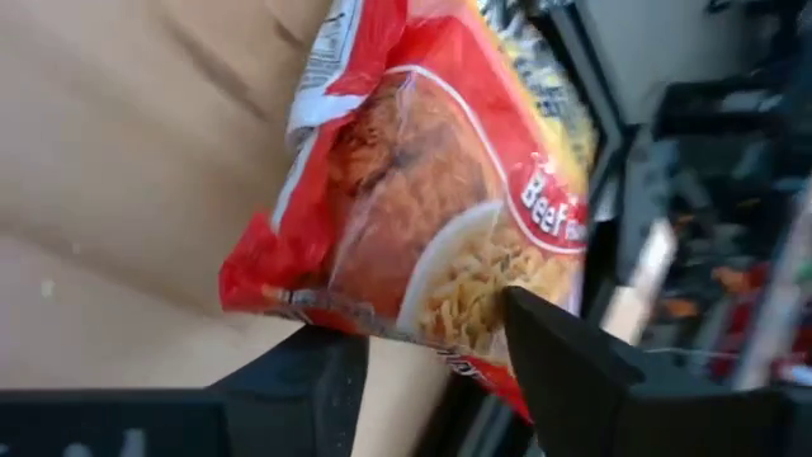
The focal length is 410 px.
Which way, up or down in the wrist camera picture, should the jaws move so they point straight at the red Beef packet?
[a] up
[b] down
[a] up

